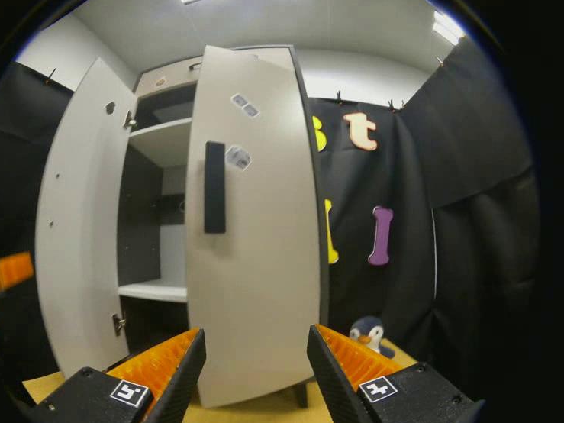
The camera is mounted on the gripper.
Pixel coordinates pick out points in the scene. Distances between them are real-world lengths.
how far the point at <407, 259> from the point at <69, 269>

1270 mm

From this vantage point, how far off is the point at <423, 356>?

842 mm

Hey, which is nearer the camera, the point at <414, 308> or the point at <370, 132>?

the point at <414, 308>

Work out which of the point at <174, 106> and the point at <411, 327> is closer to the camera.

the point at <174, 106>

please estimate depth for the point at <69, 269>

291 mm

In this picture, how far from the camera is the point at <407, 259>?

989 mm

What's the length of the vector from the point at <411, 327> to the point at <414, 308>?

123 mm

